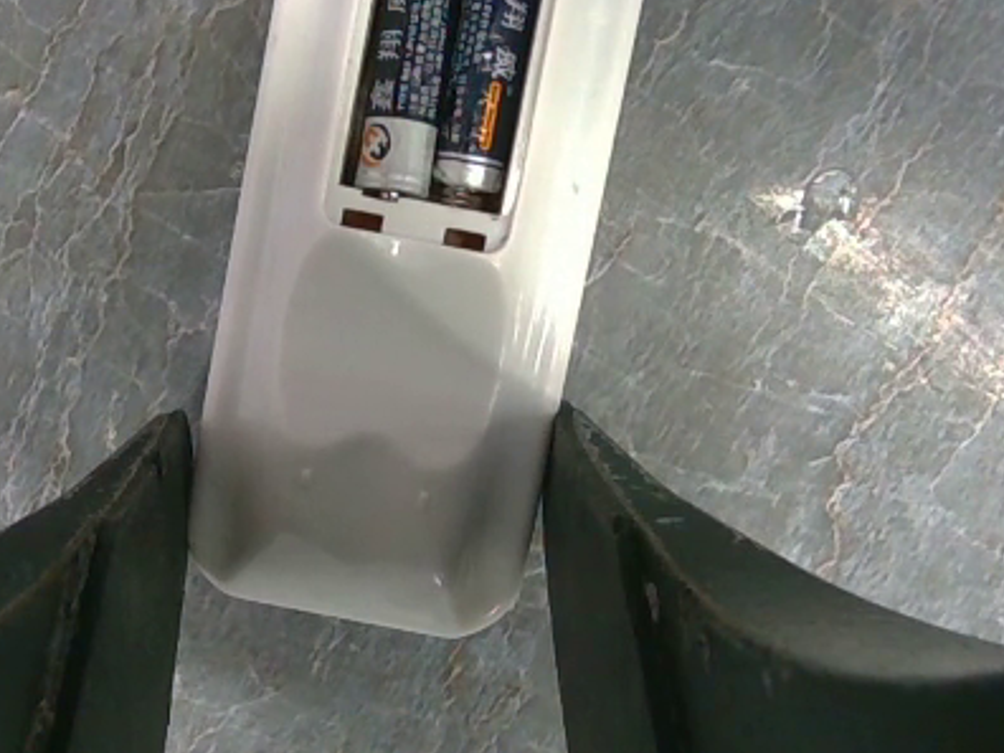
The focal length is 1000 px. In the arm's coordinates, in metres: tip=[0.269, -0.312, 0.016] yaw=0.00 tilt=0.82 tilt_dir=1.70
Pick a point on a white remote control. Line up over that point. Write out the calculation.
White remote control: at (422, 209)
Where the gripper would land: (370, 441)
Gap right in the image ≈ 0.010 m
Gap up in the image ≈ 0.034 m
Image right, in the arm's axes = (cos(yaw), sin(yaw)) = (cos(0.00), sin(0.00)) = (1.000, 0.000)
Image up, in the arm's axes = (-sin(yaw), cos(yaw)) = (0.000, 1.000)
Move = gap right × image right + gap up × image up = 0.010 × (1.000, 0.000) + 0.034 × (0.000, 1.000) = (0.010, 0.034) m
Target = tip + move = (0.269, -0.312) + (0.010, 0.034) = (0.279, -0.278) m
Distance to move = √(0.010² + 0.034²) = 0.035 m
Lined up to begin with (within 0.02 m)? 0.035 ≥ 0.02, so no
